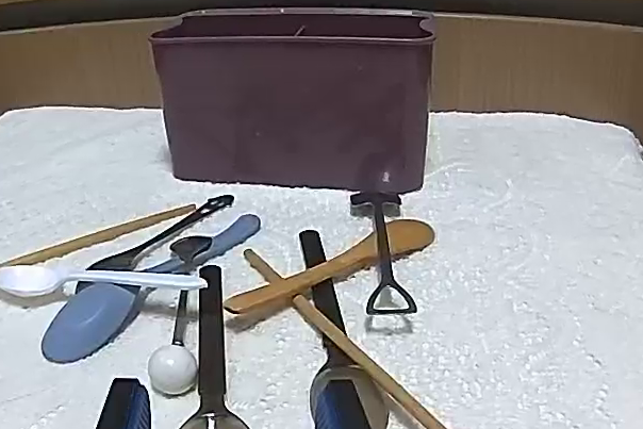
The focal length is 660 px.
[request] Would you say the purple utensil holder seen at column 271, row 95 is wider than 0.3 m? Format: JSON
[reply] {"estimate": false}
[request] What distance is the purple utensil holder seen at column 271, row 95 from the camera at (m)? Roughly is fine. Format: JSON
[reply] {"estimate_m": 0.42}
